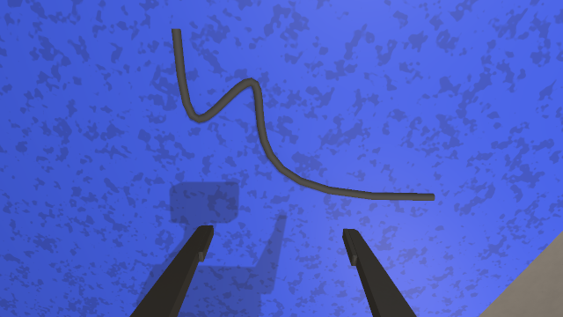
- which one is more distant the spot at pixel [4, 99] or the spot at pixel [478, 309]
(A) the spot at pixel [4, 99]
(B) the spot at pixel [478, 309]
- B
- If I'm looking through this camera, how far away is the spot at pixel [296, 34]?
(A) 11 cm
(B) 20 cm
- B
- If I'm looking through this camera, how far away is the spot at pixel [320, 25]?
(A) 9 cm
(B) 20 cm
- B
- depth from camera for the spot at pixel [493, 276]
(A) 49 cm
(B) 27 cm
- B
- How far is the spot at pixel [320, 25] away from the spot at pixel [478, 309]?
(A) 33 cm
(B) 21 cm
- A
